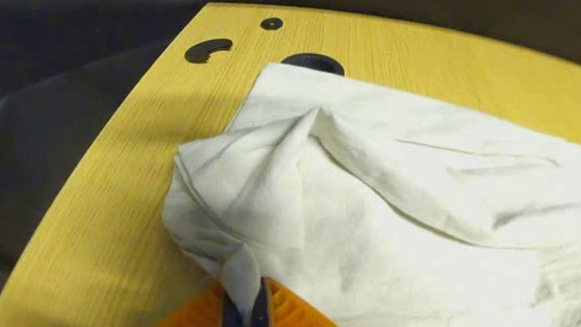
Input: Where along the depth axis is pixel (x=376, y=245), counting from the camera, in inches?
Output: 6.3 inches
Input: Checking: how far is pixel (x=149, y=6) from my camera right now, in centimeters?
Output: 31.3 centimeters
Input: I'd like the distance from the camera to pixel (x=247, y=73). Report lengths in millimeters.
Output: 265 millimeters
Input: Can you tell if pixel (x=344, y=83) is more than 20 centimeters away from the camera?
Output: yep
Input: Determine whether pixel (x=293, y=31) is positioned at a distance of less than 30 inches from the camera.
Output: yep
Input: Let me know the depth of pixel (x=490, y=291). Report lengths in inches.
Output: 5.7 inches
